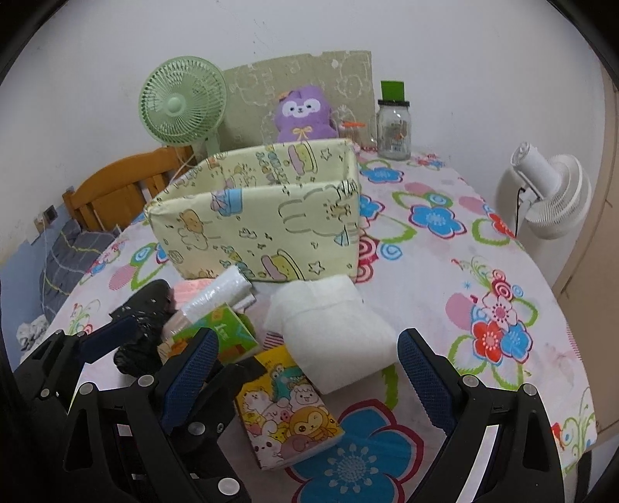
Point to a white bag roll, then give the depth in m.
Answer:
(217, 294), 0.190 m

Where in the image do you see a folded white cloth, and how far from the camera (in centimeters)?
(333, 329), 14.7 centimeters

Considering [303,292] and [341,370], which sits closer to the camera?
[341,370]

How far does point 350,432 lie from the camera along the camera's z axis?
12.0cm

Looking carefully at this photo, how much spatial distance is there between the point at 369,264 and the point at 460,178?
0.336 metres

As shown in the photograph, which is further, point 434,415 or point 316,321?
point 316,321

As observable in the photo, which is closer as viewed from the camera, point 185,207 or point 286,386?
point 286,386

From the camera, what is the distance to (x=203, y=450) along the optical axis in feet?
0.193

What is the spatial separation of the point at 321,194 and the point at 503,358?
0.628 ft

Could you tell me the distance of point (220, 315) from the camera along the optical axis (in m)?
0.173

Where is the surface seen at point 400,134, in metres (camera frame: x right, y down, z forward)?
(0.199, -0.282, 0.429)

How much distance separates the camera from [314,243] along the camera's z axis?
0.607ft

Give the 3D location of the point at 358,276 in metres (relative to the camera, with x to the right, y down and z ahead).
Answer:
(0.048, 0.011, 0.221)

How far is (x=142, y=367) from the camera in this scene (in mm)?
149

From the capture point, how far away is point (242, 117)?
1.865 feet

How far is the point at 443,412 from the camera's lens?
6.1cm

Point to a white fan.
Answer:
[549,194]

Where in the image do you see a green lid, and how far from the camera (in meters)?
[392,91], 0.377 meters

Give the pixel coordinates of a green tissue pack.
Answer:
(221, 333)

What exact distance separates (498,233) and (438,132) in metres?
0.444

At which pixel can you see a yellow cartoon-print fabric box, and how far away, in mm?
(263,228), 181 mm

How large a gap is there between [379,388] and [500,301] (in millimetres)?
144

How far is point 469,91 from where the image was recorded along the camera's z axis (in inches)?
16.14
